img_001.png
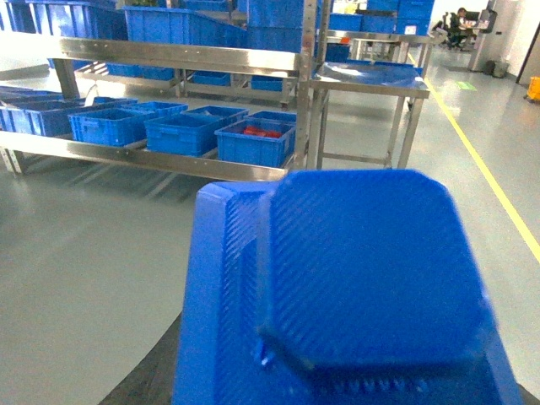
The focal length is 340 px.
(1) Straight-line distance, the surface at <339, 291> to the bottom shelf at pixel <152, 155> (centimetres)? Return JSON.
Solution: {"value_cm": 194.2}
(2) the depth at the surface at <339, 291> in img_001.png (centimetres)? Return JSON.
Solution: {"value_cm": 6.2}
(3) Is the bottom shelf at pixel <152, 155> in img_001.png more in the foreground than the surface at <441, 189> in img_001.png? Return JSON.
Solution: {"value": false}
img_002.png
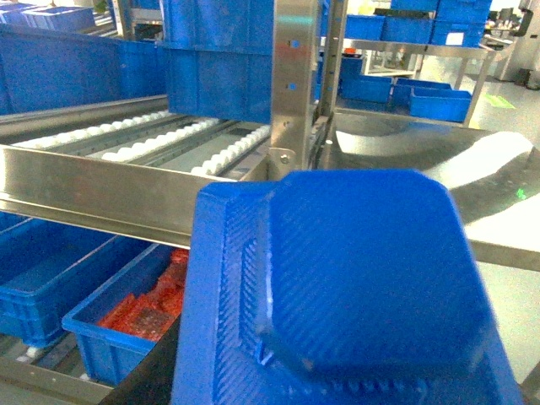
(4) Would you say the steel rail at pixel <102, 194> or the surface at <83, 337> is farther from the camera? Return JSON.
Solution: {"value": "surface at <83, 337>"}
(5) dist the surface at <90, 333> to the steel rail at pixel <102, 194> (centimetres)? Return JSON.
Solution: {"value_cm": 38.5}
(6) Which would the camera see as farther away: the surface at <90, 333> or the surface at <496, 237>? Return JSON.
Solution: {"value": "surface at <90, 333>"}
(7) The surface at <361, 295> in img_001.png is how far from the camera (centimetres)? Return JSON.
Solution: {"value_cm": 6.2}
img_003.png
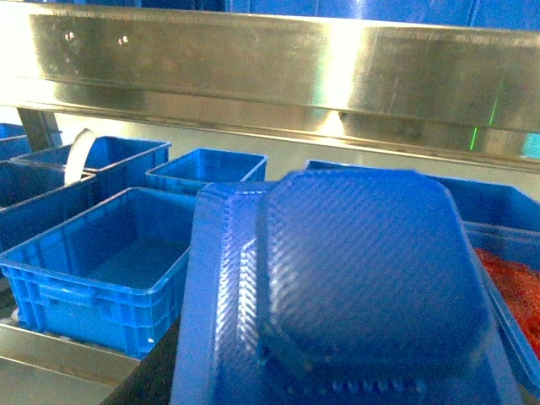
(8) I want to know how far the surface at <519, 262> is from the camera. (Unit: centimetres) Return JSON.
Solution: {"value_cm": 84.0}
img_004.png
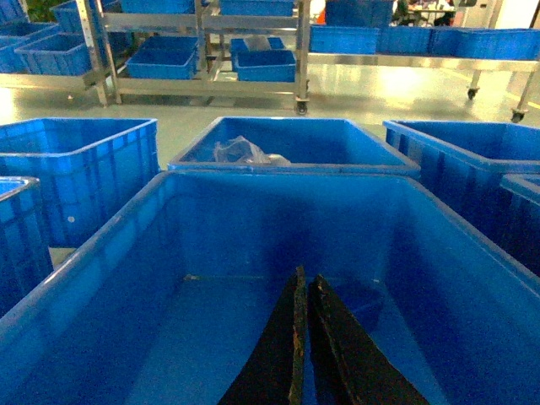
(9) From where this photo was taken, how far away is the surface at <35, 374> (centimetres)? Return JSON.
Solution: {"value_cm": 18.8}
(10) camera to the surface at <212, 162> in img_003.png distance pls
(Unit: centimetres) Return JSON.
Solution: {"value_cm": 142.2}
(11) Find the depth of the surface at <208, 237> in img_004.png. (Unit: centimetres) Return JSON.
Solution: {"value_cm": 46.6}
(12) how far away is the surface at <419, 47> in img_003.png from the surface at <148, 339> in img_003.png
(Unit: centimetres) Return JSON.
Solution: {"value_cm": 59.3}
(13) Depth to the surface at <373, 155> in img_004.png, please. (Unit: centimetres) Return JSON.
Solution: {"value_cm": 64.2}
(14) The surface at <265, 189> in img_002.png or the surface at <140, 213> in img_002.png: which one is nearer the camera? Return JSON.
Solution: {"value": "surface at <265, 189> in img_002.png"}
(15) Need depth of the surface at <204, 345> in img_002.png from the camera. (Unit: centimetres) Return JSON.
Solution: {"value_cm": 6.5}
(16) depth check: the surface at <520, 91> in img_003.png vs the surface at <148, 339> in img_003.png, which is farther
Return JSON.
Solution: {"value": "surface at <148, 339> in img_003.png"}
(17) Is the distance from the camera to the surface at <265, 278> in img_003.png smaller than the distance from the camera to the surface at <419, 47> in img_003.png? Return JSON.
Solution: {"value": true}
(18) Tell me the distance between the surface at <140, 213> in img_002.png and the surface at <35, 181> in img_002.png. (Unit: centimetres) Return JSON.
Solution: {"value_cm": 15.5}
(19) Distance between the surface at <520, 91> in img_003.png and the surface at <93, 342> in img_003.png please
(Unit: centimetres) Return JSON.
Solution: {"value_cm": 74.2}
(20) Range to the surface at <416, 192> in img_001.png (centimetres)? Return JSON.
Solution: {"value_cm": 7.1}
